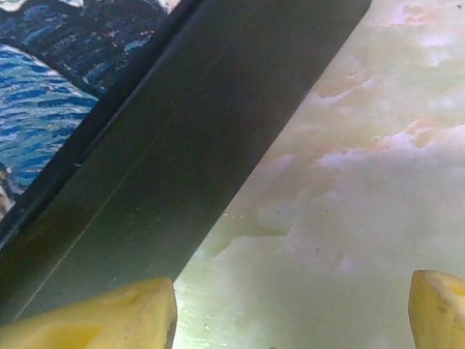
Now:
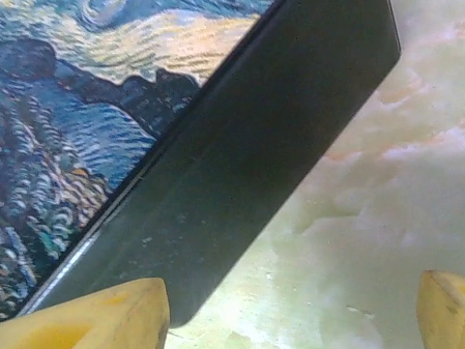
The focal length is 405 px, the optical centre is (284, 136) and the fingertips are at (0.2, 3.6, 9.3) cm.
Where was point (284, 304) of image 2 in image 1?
[193, 346]
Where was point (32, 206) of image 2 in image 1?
out of view
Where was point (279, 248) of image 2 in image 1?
[187, 274]
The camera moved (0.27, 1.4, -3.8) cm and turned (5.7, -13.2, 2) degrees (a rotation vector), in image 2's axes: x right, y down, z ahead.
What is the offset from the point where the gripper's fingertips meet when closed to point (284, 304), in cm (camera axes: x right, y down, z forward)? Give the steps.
Match in image 1: (193, 346)
Lens distortion: small
With the camera's turn undone = (193, 346) rotated by (-5.7, 13.2, -2) degrees = (294, 396)
Shift in y = 396 − 304 = 92 px
Pixels from centre = 396 − 136 = 260 px
Depth = (focal length × move down − pixels from centre × move ahead) ÷ shift = (405 × 1.4 − 260 × (-3.8)) ÷ 92 = (567 − (-988)) ÷ 92 = 1555 ÷ 92 = 16.9 cm
Right of the camera = (x − centre x) × depth ÷ focal length = (284 − 284) × 16.9 ÷ 405 = 0.0 cm
Down from the camera = (y − centre y) × depth ÷ focal length = (304 − 136) × 16.9 ÷ 405 = 7.0 cm
From the fingertips = (right, down, depth) − fingertips = (0.0, 7.0, 16.9) − (0.2, 3.6, 9.3) = (-0.2, 3.4, 7.6) cm
If I closed now, would that point be between the fingertips? no
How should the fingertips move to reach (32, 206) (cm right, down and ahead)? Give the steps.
Match in image 1: out of view, so can't triangulate
Estimated depth ≈ 12.3 cm
Right of the camera ≈ -7.8 cm
Down from the camera ≈ 2.2 cm
From the fingertips = (right, down, depth) − fingertips = (-7.8, 2.2, 12.3) − (0.2, 3.6, 9.3) = (-8.0, -1.4, 3.0) cm
If I closed now, would that point be between the fingertips? no
